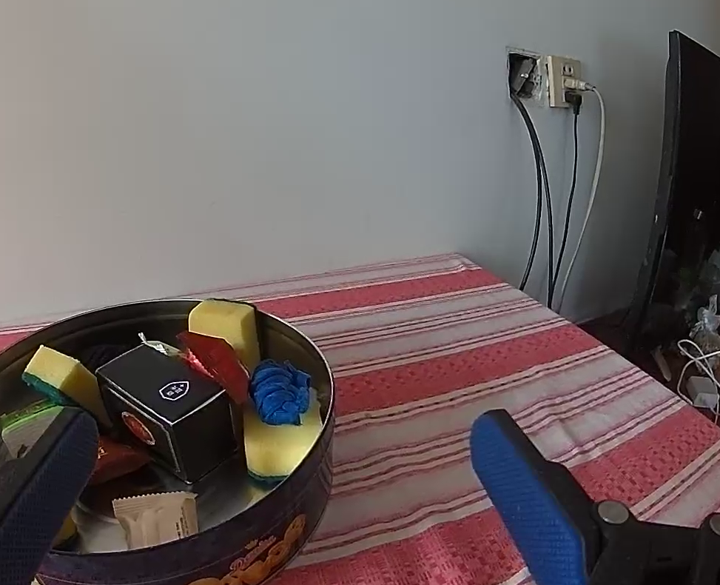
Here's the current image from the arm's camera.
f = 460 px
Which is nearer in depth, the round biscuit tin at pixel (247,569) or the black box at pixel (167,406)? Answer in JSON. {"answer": "round biscuit tin"}
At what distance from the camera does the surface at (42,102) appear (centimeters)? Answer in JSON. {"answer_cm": 36.9}
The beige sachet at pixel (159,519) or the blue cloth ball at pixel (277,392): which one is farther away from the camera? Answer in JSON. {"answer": "blue cloth ball"}
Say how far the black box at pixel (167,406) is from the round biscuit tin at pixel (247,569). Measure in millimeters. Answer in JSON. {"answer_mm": 113}
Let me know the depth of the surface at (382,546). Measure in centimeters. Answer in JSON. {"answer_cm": 24.0}
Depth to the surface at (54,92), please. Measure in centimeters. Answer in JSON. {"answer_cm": 37.1}
